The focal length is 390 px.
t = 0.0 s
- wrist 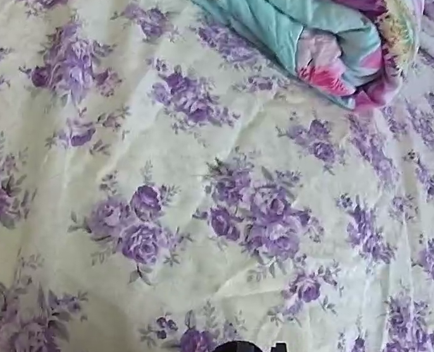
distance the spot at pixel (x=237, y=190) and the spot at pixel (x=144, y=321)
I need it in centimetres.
9.8cm
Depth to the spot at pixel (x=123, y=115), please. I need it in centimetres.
Roughly 22.2cm.
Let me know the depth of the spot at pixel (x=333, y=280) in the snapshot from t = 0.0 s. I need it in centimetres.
Roughly 22.6cm from the viewpoint.
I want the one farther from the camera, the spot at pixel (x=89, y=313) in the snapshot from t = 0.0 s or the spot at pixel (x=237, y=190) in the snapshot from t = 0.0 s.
The spot at pixel (x=237, y=190) in the snapshot from t = 0.0 s.
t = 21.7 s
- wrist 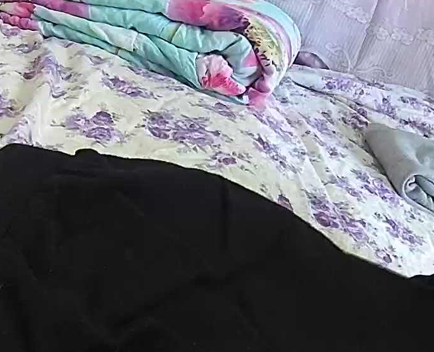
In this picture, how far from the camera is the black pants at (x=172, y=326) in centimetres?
The depth is 12.0cm.
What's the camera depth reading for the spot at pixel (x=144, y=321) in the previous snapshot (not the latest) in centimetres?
It's 16.7cm away.
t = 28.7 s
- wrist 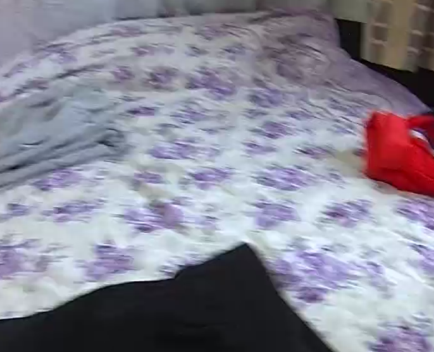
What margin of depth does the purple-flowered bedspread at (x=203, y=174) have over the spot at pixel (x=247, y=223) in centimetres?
About 9.2cm further away.
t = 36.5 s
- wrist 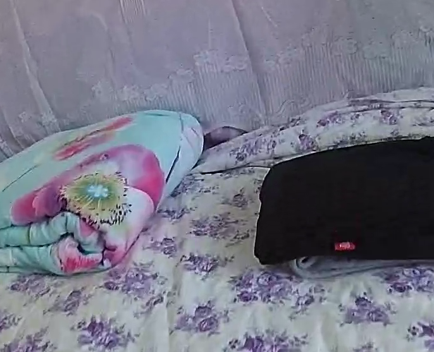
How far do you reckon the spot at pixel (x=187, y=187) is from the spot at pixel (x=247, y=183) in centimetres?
They're about 10.4cm apart.
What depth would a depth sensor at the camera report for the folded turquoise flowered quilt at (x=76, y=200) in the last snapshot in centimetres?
The folded turquoise flowered quilt at (x=76, y=200) in the last snapshot sits about 45.2cm away.
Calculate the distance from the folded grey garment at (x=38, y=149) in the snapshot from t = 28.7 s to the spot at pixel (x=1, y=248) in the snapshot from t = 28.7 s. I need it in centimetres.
Straight line: 17.5cm.
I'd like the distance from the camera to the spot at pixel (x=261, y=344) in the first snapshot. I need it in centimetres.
About 18.3cm.
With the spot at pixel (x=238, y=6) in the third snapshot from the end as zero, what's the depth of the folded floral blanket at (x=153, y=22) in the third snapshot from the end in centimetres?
Approximately -10.9cm.
